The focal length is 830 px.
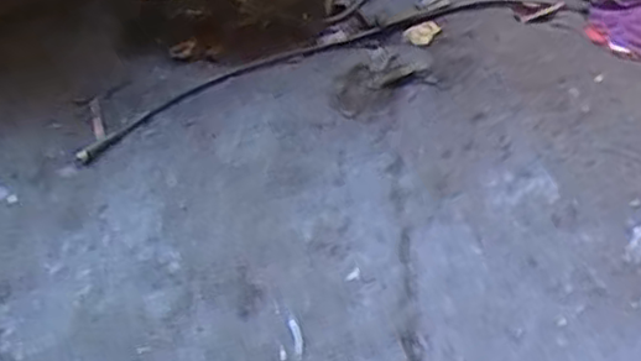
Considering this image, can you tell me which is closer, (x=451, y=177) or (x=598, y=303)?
(x=598, y=303)

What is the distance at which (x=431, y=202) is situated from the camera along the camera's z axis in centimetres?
106.1

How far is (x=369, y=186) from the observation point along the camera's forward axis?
1.083 m

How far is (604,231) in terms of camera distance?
3.251 ft

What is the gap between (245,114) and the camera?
1195mm

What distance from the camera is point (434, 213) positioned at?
1045 millimetres

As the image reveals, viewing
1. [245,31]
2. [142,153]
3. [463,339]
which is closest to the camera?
[463,339]

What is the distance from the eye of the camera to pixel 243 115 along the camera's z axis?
46.86 inches

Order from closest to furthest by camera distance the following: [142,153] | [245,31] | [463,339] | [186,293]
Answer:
[463,339] < [186,293] < [142,153] < [245,31]

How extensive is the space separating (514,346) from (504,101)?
15.92 inches

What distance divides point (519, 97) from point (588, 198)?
20.7cm

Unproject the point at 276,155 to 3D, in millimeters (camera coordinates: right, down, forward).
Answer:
(-59, -35, 1137)

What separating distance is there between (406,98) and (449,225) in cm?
25.4

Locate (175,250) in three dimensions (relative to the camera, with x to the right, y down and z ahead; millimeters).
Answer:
(-178, 86, 1040)

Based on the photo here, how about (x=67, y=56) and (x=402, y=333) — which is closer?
(x=402, y=333)

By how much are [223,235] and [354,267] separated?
17.6cm

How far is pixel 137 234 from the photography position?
1070 millimetres

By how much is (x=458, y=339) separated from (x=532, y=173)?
0.903 ft

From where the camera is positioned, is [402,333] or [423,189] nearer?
[402,333]

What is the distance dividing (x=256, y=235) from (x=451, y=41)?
47.6 cm

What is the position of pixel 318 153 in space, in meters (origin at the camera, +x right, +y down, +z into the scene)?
(-0.002, -0.036, 1.129)

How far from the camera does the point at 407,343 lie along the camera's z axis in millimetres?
912

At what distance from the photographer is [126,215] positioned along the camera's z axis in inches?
42.88
